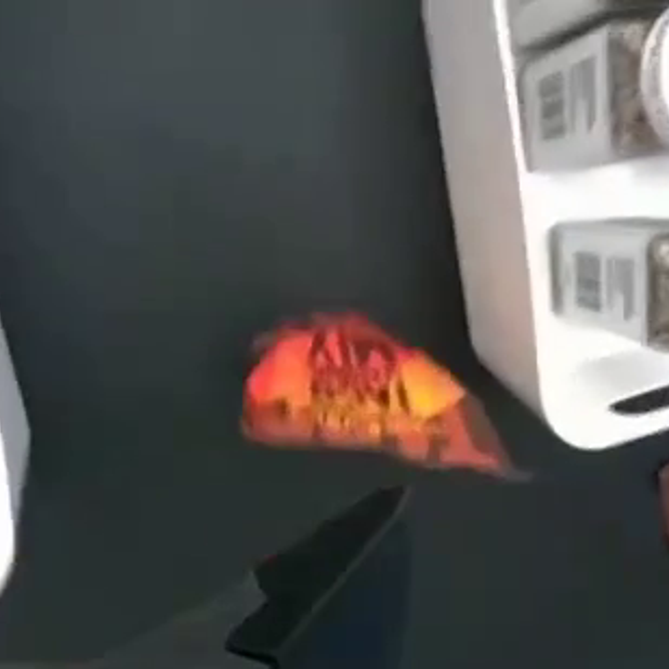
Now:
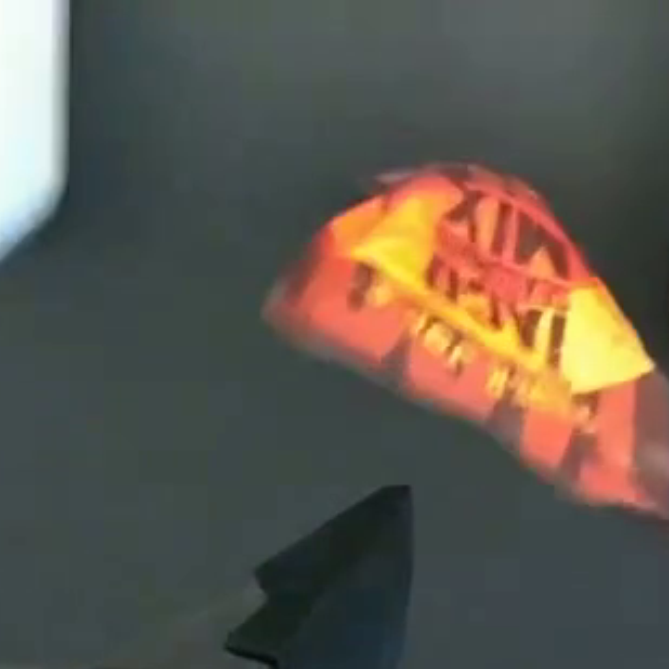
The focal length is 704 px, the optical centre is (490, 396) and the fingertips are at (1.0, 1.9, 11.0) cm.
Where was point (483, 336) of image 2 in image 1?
[359, 409]
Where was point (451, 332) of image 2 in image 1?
[338, 415]
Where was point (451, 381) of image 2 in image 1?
[352, 436]
